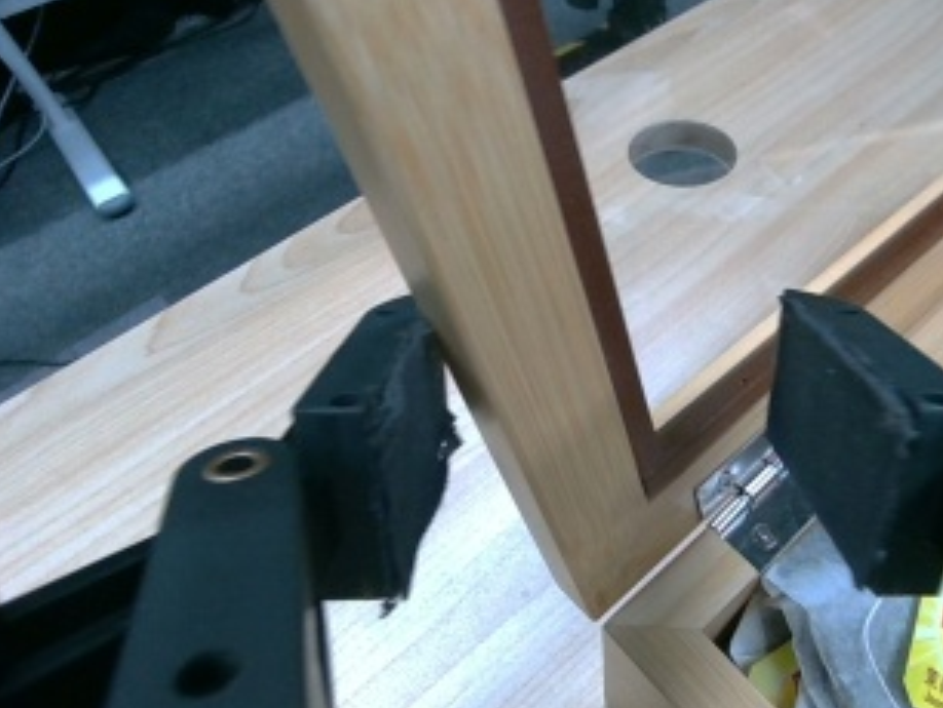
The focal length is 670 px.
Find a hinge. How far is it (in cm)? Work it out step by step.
Position in the image: (756, 509)
Edge pixels: (724, 469), (791, 536)
Apparent span = √((791 − 724)² + (536 − 469)²) = 95 px
Real span ≈ 1.9 cm
Depth = focal length × real span / apparent span = 670 × 1.9 / 95 = 13.4 cm
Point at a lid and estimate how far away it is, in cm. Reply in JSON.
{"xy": [873, 118], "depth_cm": 32.0}
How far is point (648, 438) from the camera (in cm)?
10.9
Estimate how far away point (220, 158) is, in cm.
142.3
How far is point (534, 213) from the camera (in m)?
0.075
